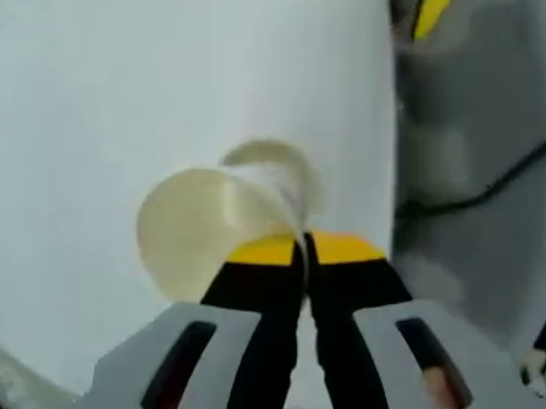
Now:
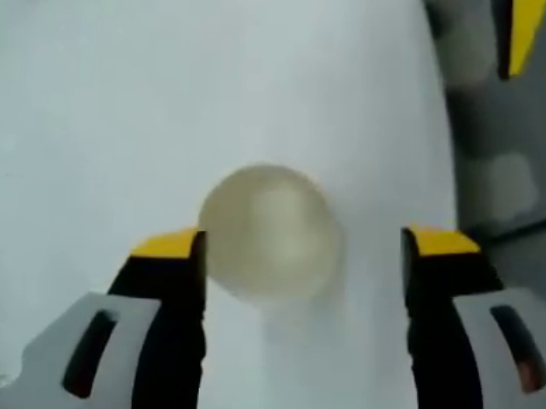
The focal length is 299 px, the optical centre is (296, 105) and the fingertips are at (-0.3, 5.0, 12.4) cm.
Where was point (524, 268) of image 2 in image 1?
[450, 240]
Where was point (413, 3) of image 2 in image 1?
out of view
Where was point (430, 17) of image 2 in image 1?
[391, 2]
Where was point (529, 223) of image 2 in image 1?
[458, 201]
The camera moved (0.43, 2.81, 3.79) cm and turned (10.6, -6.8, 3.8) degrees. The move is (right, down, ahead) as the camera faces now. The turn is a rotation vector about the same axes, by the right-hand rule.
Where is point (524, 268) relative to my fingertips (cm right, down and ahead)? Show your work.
Same point in image 1: (450, 240)
Lens distortion: too large to triangulate
Depth ≈ 16.9 cm
Right of the camera ≈ 19.3 cm
Down from the camera ≈ 13.8 cm
Offset = (right, down, depth) − fingertips = (19.3, 13.8, 16.9) − (-0.3, 5.0, 12.4) = (19.6, 8.8, 4.5) cm
Would closing now pinch that exact spot? no
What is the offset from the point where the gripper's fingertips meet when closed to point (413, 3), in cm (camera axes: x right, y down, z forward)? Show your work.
Same point in image 1: out of view, so can't triangulate
Depth ≈ 28.7 cm
Right of the camera ≈ 12.4 cm
Down from the camera ≈ -10.8 cm
Offset = (right, down, depth) − fingertips = (12.4, -10.8, 28.7) − (-0.3, 5.0, 12.4) = (12.7, -15.8, 16.3) cm
Would closing now pinch that exact spot? no
